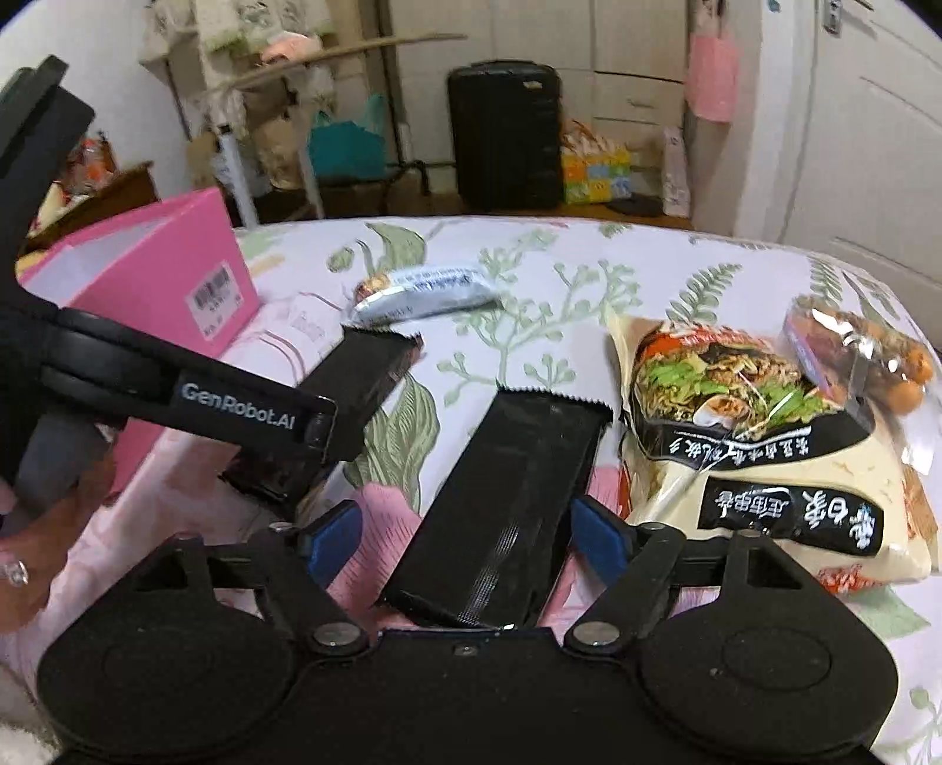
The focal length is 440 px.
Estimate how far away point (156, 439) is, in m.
0.236
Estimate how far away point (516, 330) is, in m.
0.261
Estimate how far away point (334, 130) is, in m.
1.173
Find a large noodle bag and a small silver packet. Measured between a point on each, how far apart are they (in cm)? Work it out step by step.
Large noodle bag: pixel (735, 446), depth ~ 13.8 cm
Small silver packet: pixel (421, 290), depth ~ 26.5 cm
Gap in the image plane ~ 15.2 cm
Depth gap = 26.5 - 13.8 = 12.7 cm
Total distance = sqrt(gap in the image plane**2 + depth gap**2) = sqrt(15.2**2 + 12.7**2) = 19.8 cm
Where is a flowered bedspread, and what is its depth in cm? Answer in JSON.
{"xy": [530, 276], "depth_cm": 30.4}
